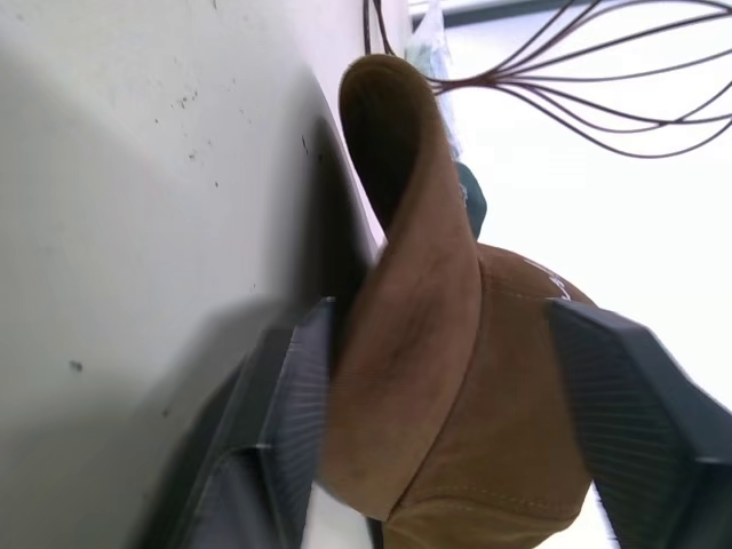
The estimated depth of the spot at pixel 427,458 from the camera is 0.15 metres.
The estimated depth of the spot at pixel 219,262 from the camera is 0.09 metres.
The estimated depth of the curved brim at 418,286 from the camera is 0.12 metres.
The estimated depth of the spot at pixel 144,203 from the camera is 0.08 metres.
